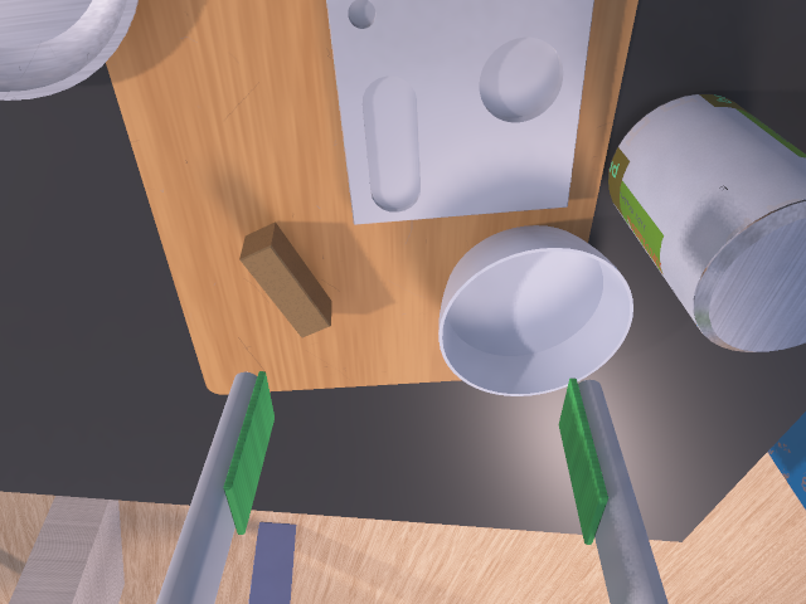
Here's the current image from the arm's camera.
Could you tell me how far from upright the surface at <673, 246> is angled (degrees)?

~0 degrees

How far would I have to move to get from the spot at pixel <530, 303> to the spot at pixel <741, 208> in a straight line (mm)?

~150 millimeters

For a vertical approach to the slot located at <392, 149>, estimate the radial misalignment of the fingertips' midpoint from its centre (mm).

~5 millimeters

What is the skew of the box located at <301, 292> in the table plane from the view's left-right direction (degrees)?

~65 degrees

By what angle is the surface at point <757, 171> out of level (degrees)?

~90 degrees

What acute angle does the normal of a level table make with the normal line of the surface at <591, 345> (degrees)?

~78 degrees

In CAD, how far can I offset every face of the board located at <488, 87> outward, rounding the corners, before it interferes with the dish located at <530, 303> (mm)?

~12 millimeters

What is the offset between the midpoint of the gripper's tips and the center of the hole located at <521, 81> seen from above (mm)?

~66 millimeters

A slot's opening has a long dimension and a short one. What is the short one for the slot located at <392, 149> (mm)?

~25 millimeters

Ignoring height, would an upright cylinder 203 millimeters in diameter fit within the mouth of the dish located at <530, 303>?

No

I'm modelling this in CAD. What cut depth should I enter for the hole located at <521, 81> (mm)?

~6 millimeters

